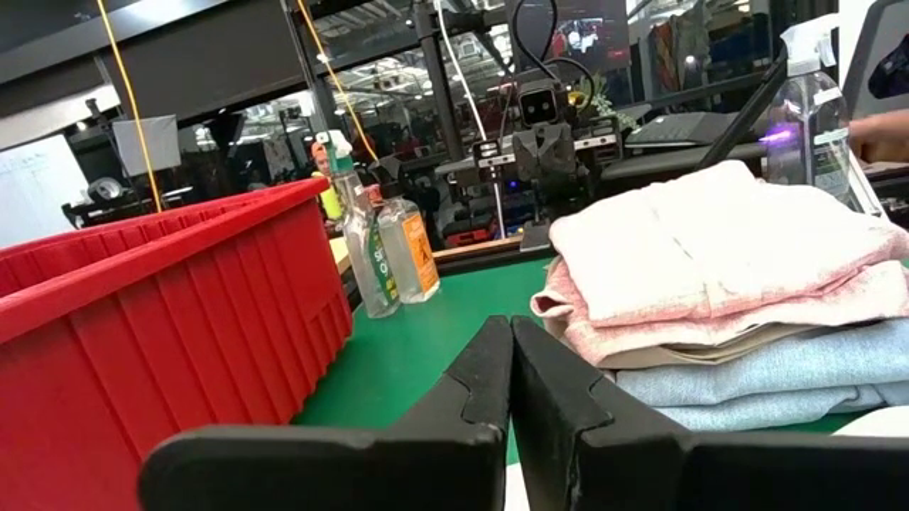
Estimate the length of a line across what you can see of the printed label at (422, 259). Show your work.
True size ≈ 11.3 cm
Edge pixels: (410, 218), (431, 285)
Size in pixels = √((431 - 410)² + (285 - 218)²) = 70 px
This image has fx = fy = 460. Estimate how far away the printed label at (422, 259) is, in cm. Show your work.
Distance from the camera = focal length · true size / size in pixels = 460 · 11.3 / 70 = 74.3 cm
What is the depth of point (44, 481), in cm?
21.6
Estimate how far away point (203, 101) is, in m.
3.577
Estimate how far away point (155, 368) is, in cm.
28.6
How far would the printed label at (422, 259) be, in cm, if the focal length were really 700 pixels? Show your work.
Distance from the camera = focal length · true size / size in pixels = 700 · 11.3 / 70 = 113.0 cm
